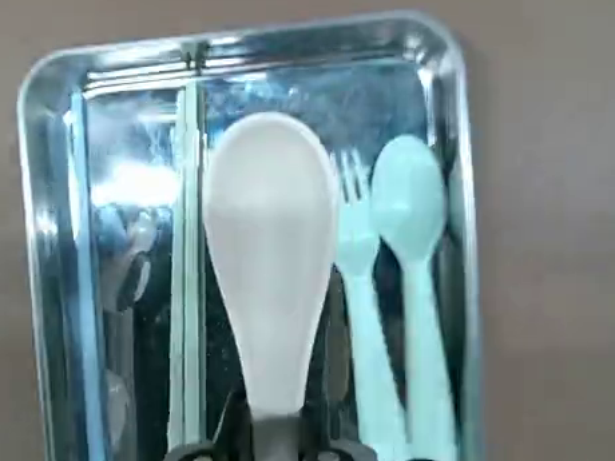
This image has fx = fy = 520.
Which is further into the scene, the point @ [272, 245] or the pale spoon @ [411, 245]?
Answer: It would be the pale spoon.
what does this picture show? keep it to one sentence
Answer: a white spoon in front of a shiny metal tray that holds a mint green fork and spoon and some thin pastel sticks.
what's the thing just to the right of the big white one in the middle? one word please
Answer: fork
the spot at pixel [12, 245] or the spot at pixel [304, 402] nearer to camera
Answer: Closer: the spot at pixel [304, 402]
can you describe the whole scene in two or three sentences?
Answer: a shiny metal tray with rounded corners sits on a plain brownish surface. in it are a mint green fork and spoon on the right, and thin pale green and light blue sticks that look like chopsticks on the left. a white spoon is in the middle, with its handle end at the dark gripper at the bottom edge.
